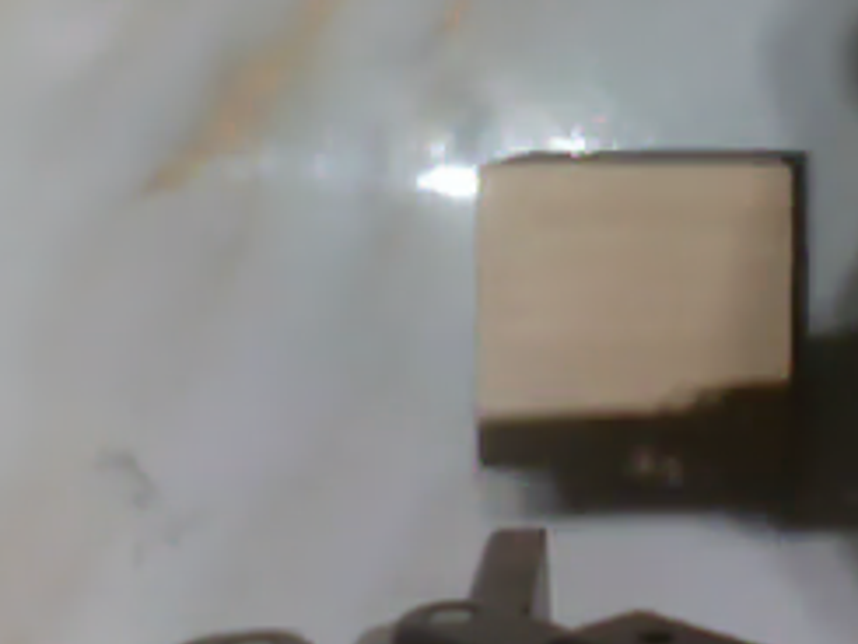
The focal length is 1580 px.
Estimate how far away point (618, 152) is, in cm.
29.7
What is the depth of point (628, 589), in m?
0.30
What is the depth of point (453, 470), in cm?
29.9
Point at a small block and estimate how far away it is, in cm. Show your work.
Position in the image: (635, 246)
Endpoints: (478, 290), (793, 290)
Size in the image = 793 − 478 = 315 px
Physical size ≈ 5.0 cm
Distance from the camera = focal length × physical size ÷ size in the image = 1580 × 5.0 ÷ 315 = 25.1 cm
